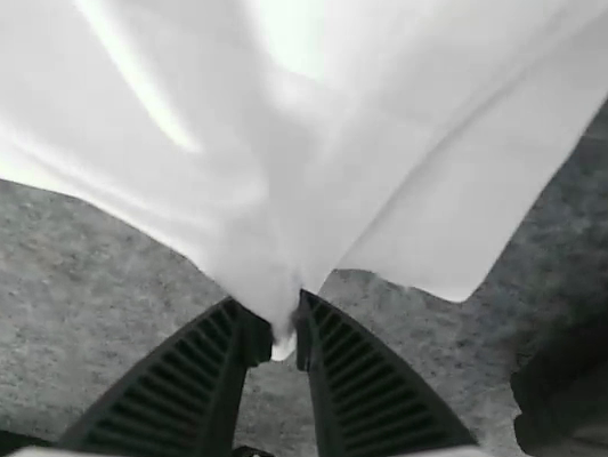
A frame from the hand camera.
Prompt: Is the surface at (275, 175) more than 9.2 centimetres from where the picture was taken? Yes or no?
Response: yes

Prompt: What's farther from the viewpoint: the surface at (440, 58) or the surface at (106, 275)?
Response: the surface at (106, 275)

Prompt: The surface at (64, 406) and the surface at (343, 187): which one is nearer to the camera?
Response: the surface at (343, 187)

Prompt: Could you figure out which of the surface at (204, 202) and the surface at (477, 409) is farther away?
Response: the surface at (477, 409)

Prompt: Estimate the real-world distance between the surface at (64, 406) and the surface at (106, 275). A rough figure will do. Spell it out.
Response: ten centimetres

